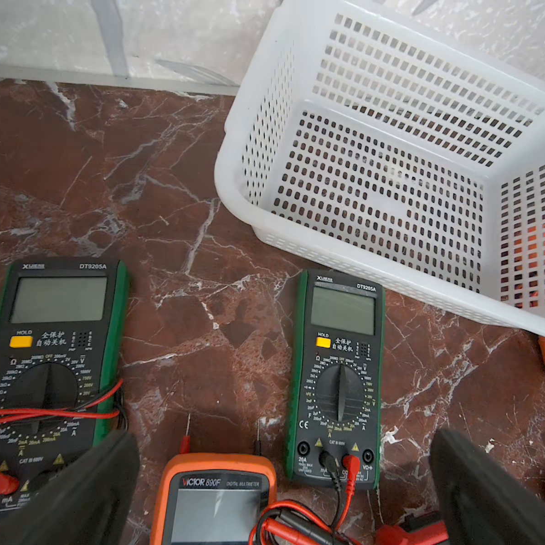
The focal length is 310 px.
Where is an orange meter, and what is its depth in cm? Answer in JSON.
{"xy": [217, 491], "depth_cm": 21.0}
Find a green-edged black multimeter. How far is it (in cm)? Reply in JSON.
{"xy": [341, 302], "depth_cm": 29.2}
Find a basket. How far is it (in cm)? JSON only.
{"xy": [405, 162], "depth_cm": 39.0}
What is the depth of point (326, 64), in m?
0.351
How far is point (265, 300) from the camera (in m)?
0.303
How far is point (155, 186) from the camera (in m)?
0.316
